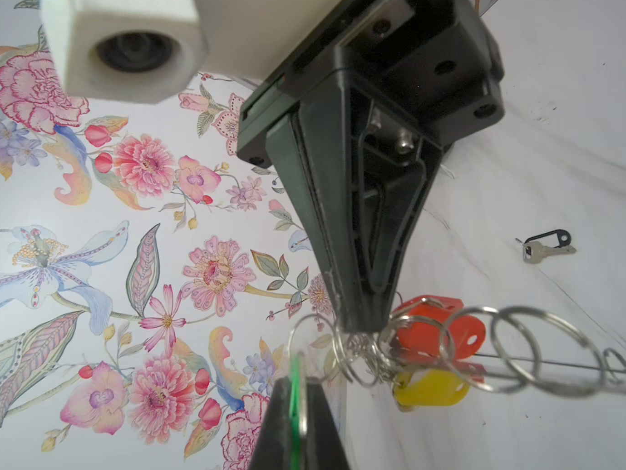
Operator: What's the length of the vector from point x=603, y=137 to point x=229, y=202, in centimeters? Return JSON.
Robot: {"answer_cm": 62}
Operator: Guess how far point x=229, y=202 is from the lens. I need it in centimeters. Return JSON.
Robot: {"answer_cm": 69}
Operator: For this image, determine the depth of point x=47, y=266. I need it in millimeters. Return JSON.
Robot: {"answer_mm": 480}
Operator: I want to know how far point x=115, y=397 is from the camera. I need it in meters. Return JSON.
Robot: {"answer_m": 0.48}
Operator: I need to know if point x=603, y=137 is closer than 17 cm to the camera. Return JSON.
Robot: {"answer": false}
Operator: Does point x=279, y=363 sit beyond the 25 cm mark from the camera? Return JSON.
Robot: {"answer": true}
